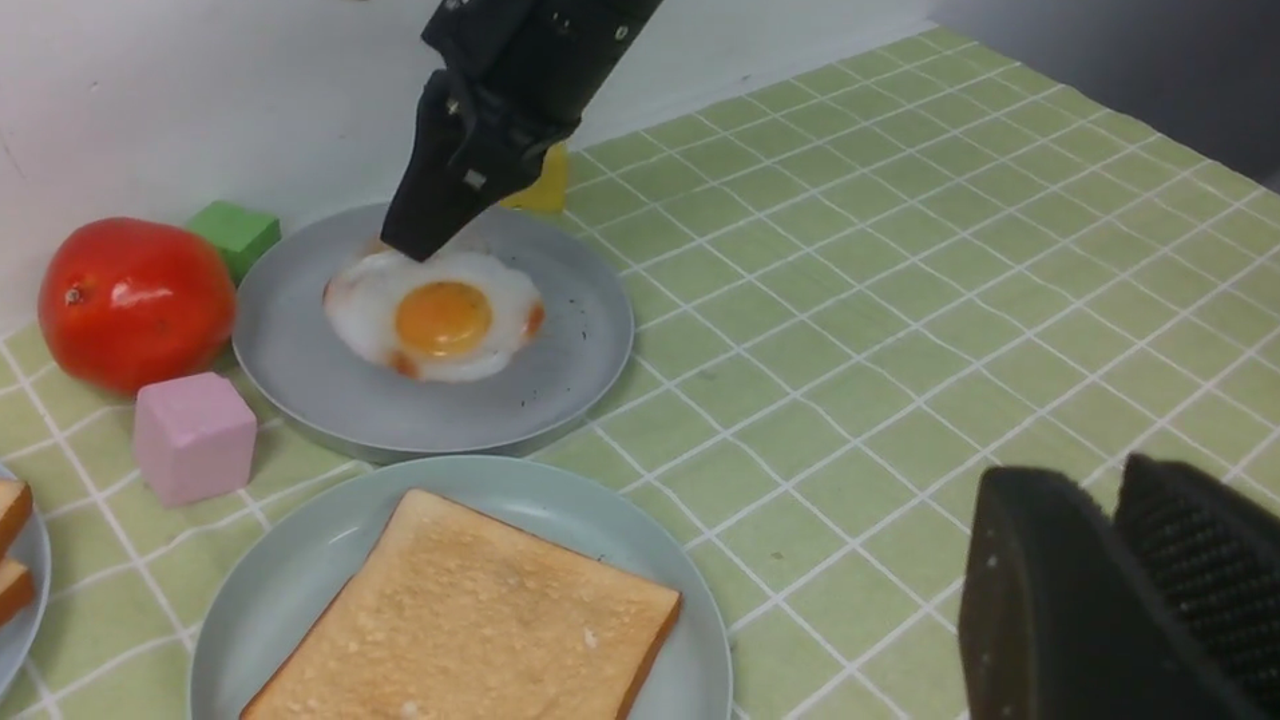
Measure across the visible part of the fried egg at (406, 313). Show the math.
Physical size ≈ 10.4 cm
Edges: (329, 320), (541, 301)
Size in the image = √((541 − 329)² + (320 − 301)²) = 213 px
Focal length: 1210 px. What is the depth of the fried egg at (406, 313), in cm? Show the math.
Depth = focal length × physical size ÷ size in the image = 1210 × 10.4 ÷ 213 = 59.1 cm
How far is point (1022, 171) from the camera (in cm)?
88.0
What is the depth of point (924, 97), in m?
0.972
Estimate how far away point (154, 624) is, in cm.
46.3
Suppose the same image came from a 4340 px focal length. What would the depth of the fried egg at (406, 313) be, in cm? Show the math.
Depth = focal length × physical size ÷ size in the image = 4340 × 10.4 ÷ 213 = 211.9 cm
